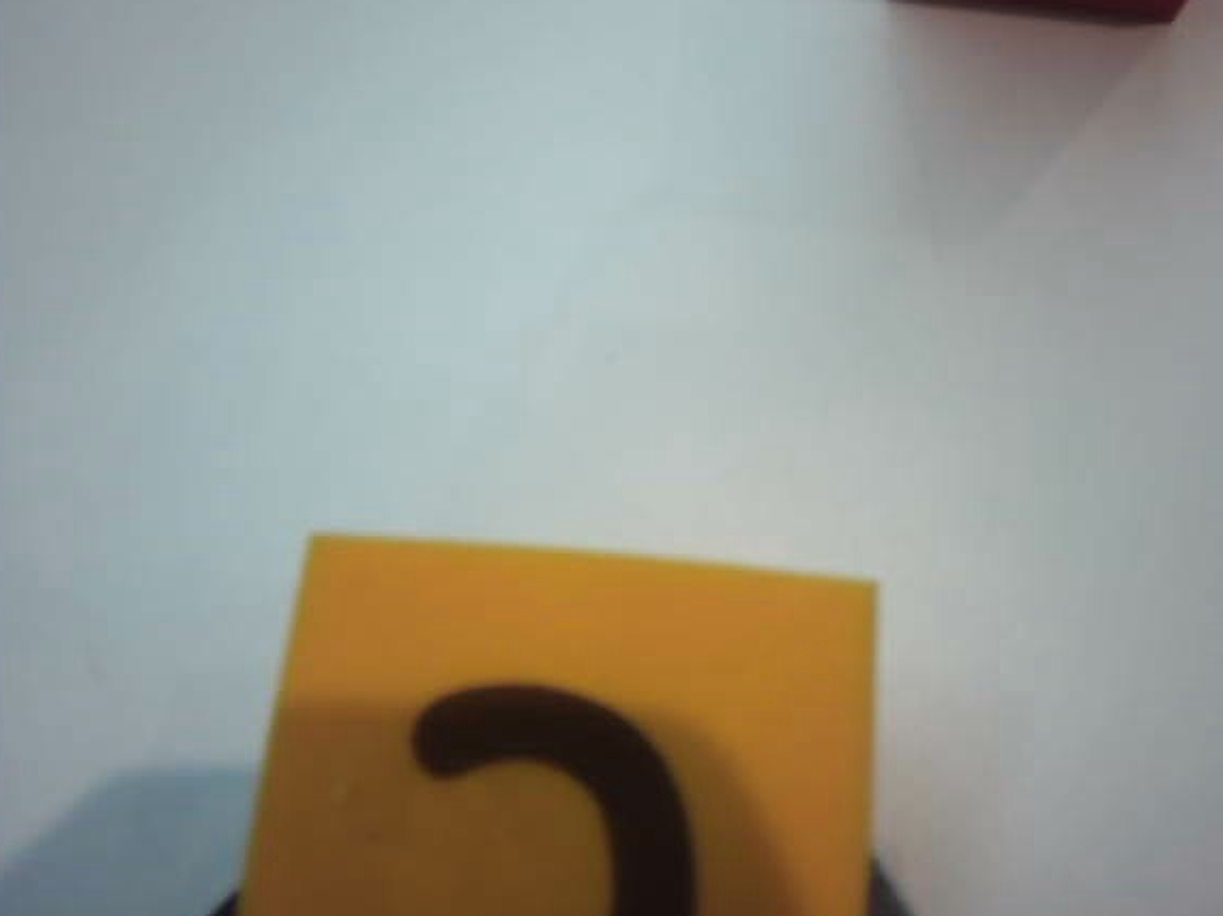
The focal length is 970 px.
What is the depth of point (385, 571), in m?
0.081
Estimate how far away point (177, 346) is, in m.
0.144
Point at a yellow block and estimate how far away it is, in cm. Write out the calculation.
Location: (539, 749)
Edge pixels: (272, 742), (870, 758)
Apparent size = sqrt((870 - 272)^2 + (758 - 742)^2) = 598 px
Actual size: about 4.6 cm
Depth = focal length * actual size / apparent size = 970 * 4.6 / 598 = 7.5 cm
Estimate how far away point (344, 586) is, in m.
0.081
